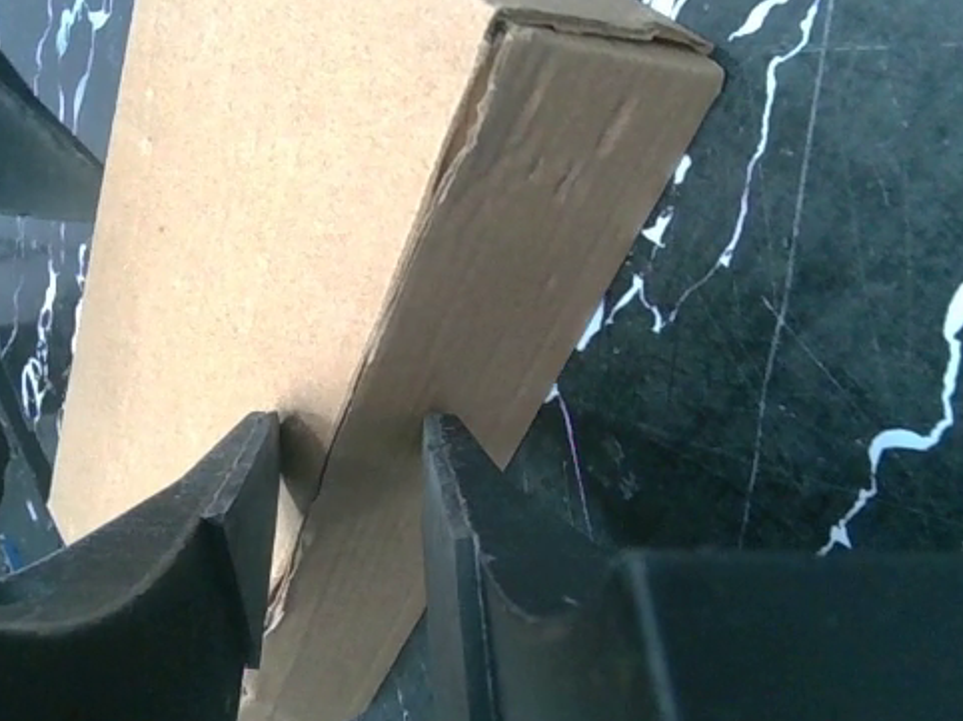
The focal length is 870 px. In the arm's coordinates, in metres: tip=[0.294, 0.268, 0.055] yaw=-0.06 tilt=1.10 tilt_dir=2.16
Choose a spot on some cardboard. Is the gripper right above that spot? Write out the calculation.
Cardboard: pixel (414, 108)
Where the gripper would land: (349, 430)
Offset right in the picture ≈ 0.030 m
Offset up in the picture ≈ 0.049 m
Picture right, in the arm's axes = (cos(yaw), sin(yaw)) = (cos(-0.06), sin(-0.06)) = (0.998, -0.060)
Picture up, in the arm's axes = (-sin(yaw), cos(yaw)) = (0.060, 0.998)
Move = offset right × picture right + offset up × picture up = 0.030 × (0.998, -0.060) + 0.049 × (0.060, 0.998) = (0.033, 0.047) m
New position = tip + move = (0.294, 0.268) + (0.033, 0.047) = (0.327, 0.315) m
Length of the move = √(0.033² + 0.047²) = 0.057 m
Lined up (within 0.02 m)? 0.057 ≥ 0.02, so no
